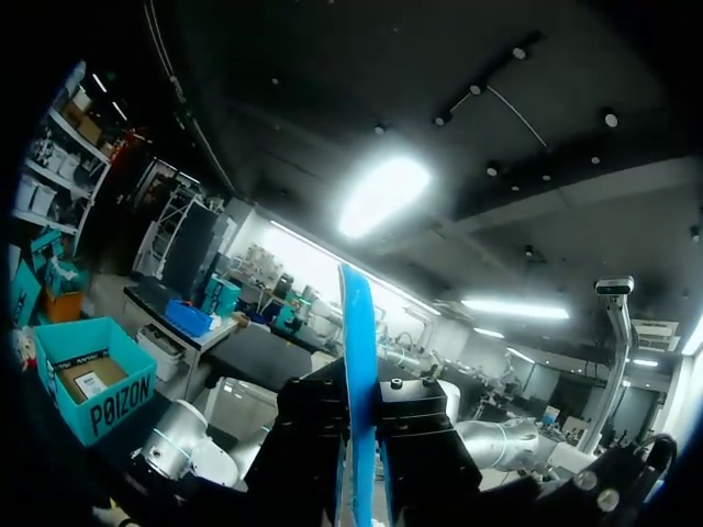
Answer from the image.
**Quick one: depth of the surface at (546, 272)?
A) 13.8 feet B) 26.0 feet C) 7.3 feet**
C) 7.3 feet

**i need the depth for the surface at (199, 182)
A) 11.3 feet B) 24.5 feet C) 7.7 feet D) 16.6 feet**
A) 11.3 feet

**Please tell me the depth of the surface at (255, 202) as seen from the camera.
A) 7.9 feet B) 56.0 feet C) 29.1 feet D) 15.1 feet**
D) 15.1 feet

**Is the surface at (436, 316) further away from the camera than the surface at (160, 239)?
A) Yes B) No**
A) Yes

